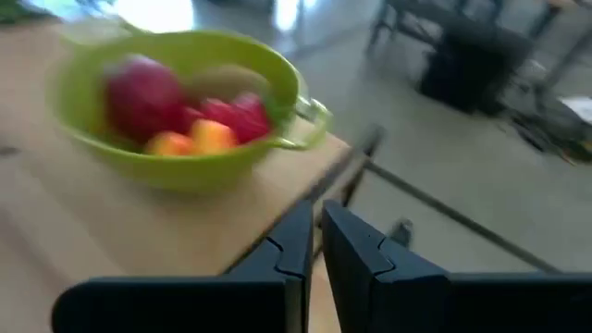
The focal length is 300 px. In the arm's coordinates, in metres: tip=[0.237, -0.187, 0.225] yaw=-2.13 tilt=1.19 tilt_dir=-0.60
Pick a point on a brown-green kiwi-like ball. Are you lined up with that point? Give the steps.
Brown-green kiwi-like ball: at (220, 82)
Going straight down, the gripper lands: below the picture
Gap right in the picture ≈ -0.069 m
Gap up in the picture ≈ 0.169 m
Picture right, in the arm's axes = (cos(yaw), sin(yaw)) = (cos(-2.13), sin(-2.13)) = (-0.531, -0.848)
Picture up, in the arm's axes = (-sin(yaw), cos(yaw)) = (0.848, -0.531)
Move = gap right * picture right + gap up * picture up = -0.069 * (-0.531, -0.848) + 0.169 * (0.848, -0.531) = (0.180, -0.031) m
New position = tip + move = (0.237, -0.187) + (0.180, -0.031) = (0.417, -0.218) m
Distance to move = sqrt(0.180^2 + (-0.031)^2) = 0.183 m
Lined up (within 0.02 m)? 0.183 >= 0.02, so no
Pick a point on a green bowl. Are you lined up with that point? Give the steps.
Green bowl: at (190, 51)
Going straight down, the gripper lands: below the picture
Gap right in the picture ≈ -0.096 m
Gap up in the picture ≈ 0.180 m
Picture right, in the arm's axes = (cos(yaw), sin(yaw)) = (cos(-2.13), sin(-2.13)) = (-0.531, -0.848)
Picture up, in the arm's axes = (-sin(yaw), cos(yaw)) = (0.848, -0.531)
Move = gap right * picture right + gap up * picture up = -0.096 * (-0.531, -0.848) + 0.180 * (0.848, -0.531) = (0.204, -0.014) m
New position = tip + move = (0.237, -0.187) + (0.204, -0.014) = (0.441, -0.201) m
Distance to move = sqrt(0.204^2 + (-0.014)^2) = 0.204 m
Lined up (within 0.02 m)? 0.204 >= 0.02, so no
